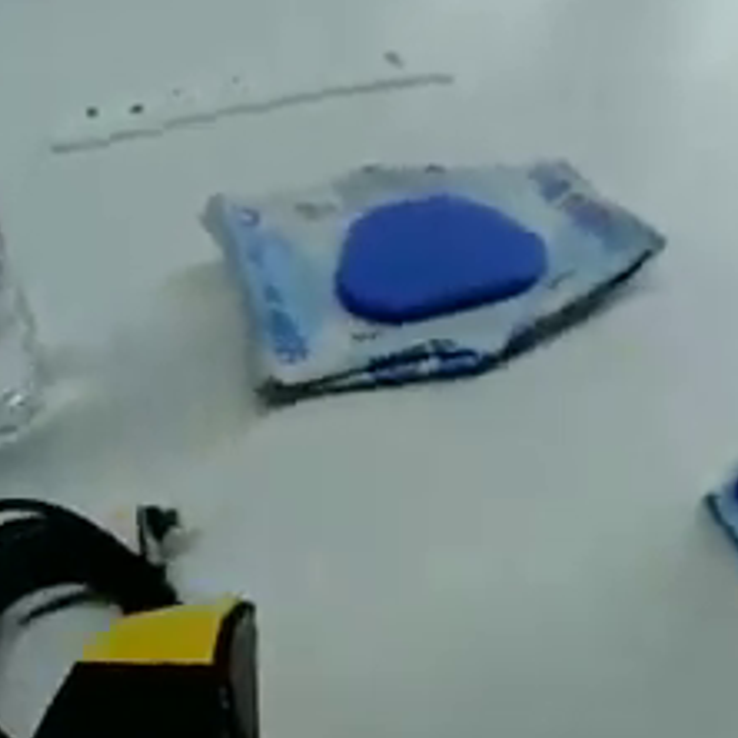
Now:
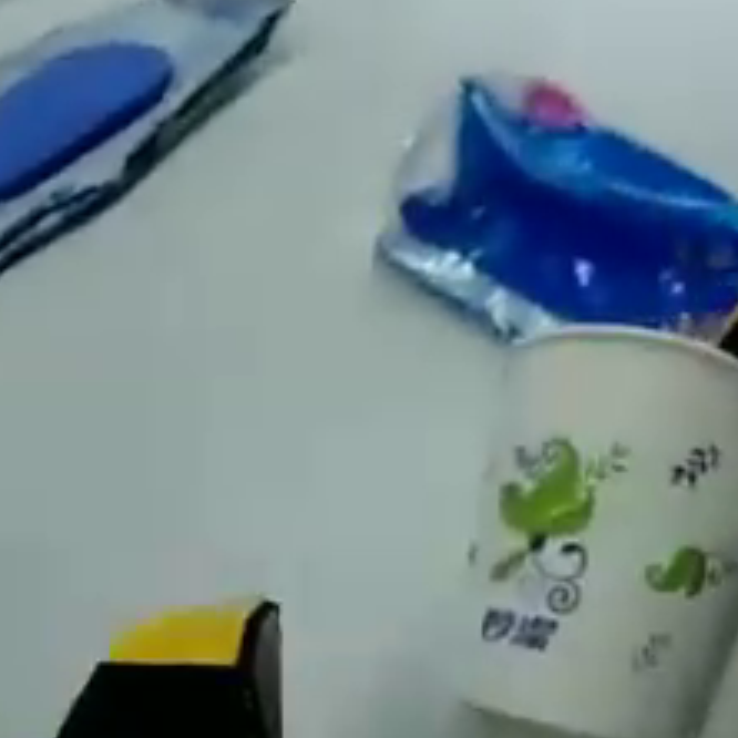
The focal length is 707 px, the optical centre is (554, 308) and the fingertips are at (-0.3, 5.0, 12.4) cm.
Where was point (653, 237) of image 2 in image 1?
out of view
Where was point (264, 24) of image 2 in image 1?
[637, 260]
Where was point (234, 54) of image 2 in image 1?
[610, 278]
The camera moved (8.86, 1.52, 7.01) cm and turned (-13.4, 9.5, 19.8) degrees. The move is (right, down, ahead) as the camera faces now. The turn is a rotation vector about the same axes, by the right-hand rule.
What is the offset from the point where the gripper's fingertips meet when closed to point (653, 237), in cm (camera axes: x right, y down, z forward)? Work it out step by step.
Same point in image 1: out of view, so can't triangulate
Estimated depth ≈ 22.1 cm
Right of the camera = (x - centre x) * depth / focal length = (653 - 554) * 22.1 / 707 = 3.1 cm
Down from the camera = (y - centre y) * depth / focal length = (237 - 308) * 22.1 / 707 = -2.2 cm
Offset = (right, down, depth) - fingertips = (3.1, -2.2, 22.1) - (-0.3, 5.0, 12.4) = (3.4, -7.2, 9.7) cm
Between the fingers? no
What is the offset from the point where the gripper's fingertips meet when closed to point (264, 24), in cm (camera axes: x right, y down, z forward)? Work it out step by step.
Same point in image 1: (637, 260)
Lens distortion: too large to triangulate
Estimated depth ≈ 27.7 cm
Right of the camera ≈ -12.9 cm
Down from the camera ≈ -12.6 cm
Offset = (right, down, depth) - fingertips = (-12.9, -12.6, 27.7) - (-0.3, 5.0, 12.4) = (-12.6, -17.6, 15.3) cm
Between the fingers? no
